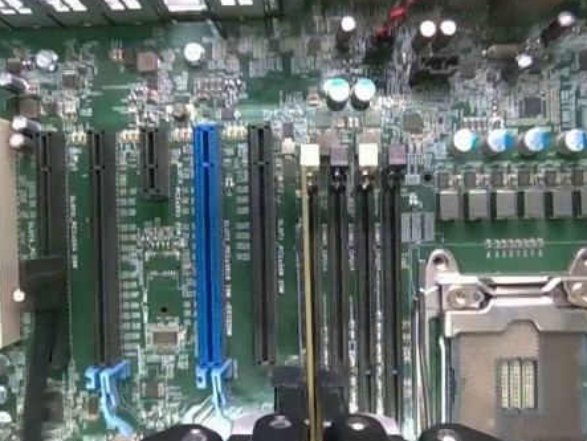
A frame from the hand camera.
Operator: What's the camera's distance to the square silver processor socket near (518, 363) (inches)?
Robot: Roughly 7.8 in
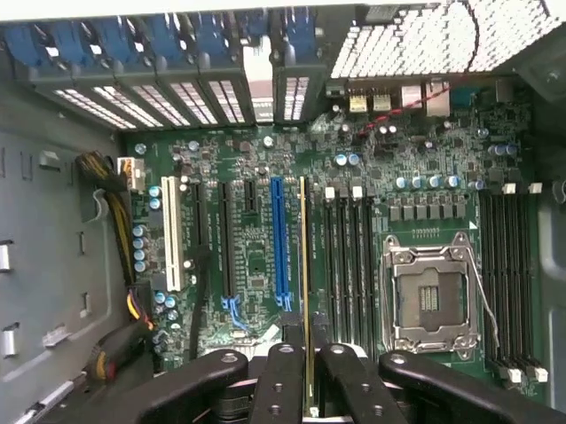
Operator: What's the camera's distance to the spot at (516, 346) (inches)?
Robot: Roughly 10.8 in
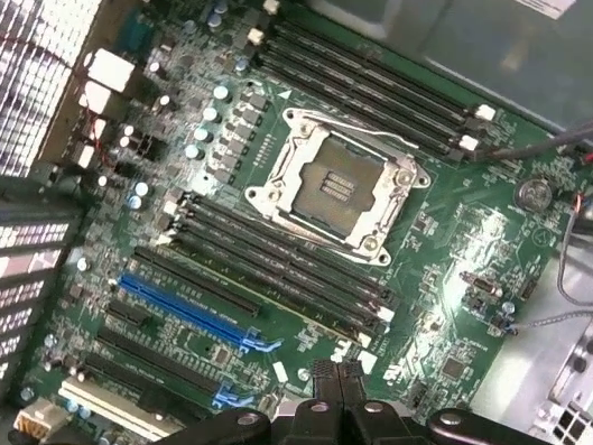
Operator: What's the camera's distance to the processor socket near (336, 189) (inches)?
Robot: Roughly 11.2 in
